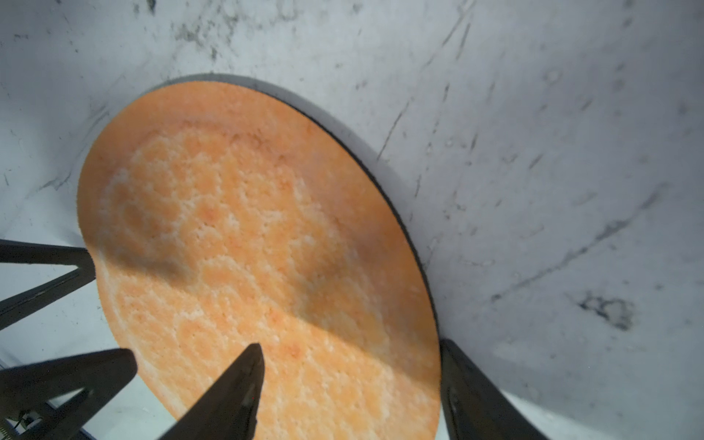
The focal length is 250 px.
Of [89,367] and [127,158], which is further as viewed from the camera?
[127,158]

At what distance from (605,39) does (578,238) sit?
0.05 metres

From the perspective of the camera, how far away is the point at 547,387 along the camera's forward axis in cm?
8.4

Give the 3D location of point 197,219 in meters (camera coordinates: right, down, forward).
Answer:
(-0.071, 0.001, 0.116)

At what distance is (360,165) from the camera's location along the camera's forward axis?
0.295 feet

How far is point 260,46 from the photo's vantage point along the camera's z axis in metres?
0.09

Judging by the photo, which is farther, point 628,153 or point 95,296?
point 95,296

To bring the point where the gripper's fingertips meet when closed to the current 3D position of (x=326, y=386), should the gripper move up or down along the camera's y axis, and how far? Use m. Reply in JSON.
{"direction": "down", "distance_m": 0.023}

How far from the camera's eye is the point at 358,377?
0.11m

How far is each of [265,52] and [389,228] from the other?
7.7 cm

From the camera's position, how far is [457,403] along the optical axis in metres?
0.08

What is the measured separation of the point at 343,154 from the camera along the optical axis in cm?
8.5

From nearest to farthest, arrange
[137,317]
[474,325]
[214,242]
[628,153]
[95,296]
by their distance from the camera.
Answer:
[628,153], [474,325], [214,242], [137,317], [95,296]

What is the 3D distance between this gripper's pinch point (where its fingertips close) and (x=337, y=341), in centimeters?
1.1

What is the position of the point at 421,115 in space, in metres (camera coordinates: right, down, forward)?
(0.024, -0.030, 0.079)

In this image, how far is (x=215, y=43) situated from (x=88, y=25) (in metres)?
0.09

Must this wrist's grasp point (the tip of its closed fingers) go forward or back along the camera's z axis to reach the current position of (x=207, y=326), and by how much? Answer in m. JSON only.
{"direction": "forward", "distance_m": 0.040}

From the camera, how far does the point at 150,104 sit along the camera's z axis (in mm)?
109

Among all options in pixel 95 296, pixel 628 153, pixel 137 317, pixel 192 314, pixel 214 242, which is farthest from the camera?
pixel 95 296

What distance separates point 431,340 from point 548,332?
3.7 cm

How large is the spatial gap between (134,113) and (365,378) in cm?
15.2

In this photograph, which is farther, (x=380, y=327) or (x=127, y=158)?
(x=127, y=158)

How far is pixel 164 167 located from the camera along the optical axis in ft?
0.38

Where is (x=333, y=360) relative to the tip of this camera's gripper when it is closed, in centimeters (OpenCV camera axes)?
(-0.7, 0.9, 1.3)

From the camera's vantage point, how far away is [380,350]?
9.9 cm

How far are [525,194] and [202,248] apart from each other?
0.13 metres

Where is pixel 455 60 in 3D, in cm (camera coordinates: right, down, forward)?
(3.2, -4.3, 7.3)
